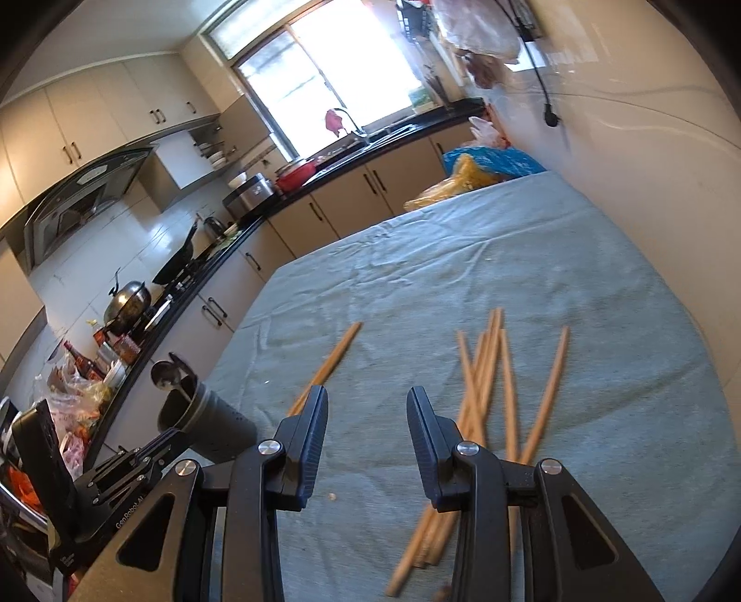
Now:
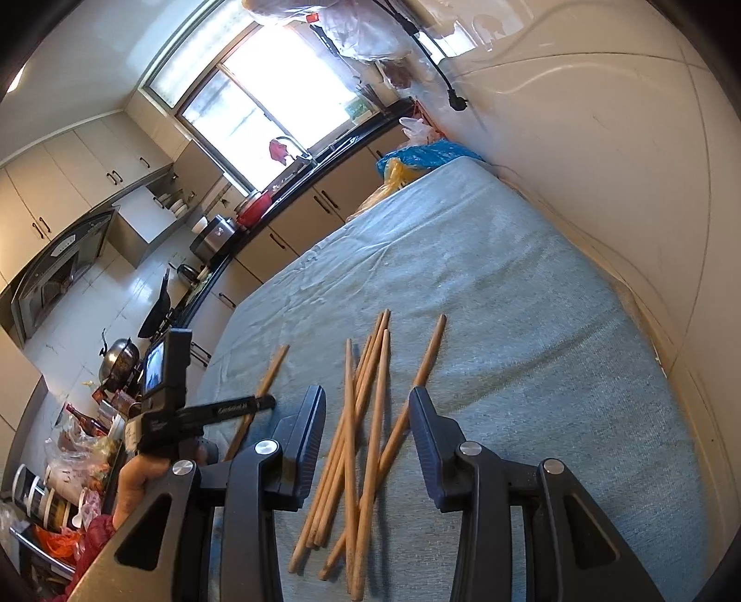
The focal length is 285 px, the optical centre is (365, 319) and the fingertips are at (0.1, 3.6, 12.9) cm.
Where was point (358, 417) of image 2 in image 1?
[482, 419]
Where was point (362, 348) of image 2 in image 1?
[475, 343]
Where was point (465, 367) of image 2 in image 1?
[593, 382]
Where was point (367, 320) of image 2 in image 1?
[474, 314]
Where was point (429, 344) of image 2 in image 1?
[556, 353]
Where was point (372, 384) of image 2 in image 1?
[495, 384]
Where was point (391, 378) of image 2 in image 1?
[516, 381]
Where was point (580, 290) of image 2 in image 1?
[681, 331]
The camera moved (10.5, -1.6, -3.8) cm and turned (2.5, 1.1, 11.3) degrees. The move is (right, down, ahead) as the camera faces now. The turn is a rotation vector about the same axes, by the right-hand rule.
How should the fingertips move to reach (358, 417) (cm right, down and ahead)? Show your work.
Match in image 1: (482, 419)
Lens distortion: too large to triangulate
Depth by eye: about 22.8 cm
Right of the camera: about -0.6 cm
Down from the camera: about 8.2 cm
From the fingertips = (right, down, depth) - fingertips = (-0.6, 8.2, 22.8) - (0.1, 3.6, 12.9) = (-0.7, 4.6, 9.9) cm
Between the fingers? no
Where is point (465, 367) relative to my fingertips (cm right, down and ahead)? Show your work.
Match in image 1: (593, 382)
Lens distortion: too large to triangulate
Depth by eye: about 20.2 cm
Right of the camera: about 7.5 cm
Down from the camera: about 3.6 cm
From the fingertips = (right, down, depth) - fingertips = (7.5, 3.6, 20.2) - (0.1, 3.6, 12.9) = (7.4, 0.0, 7.3) cm
Between the fingers? no
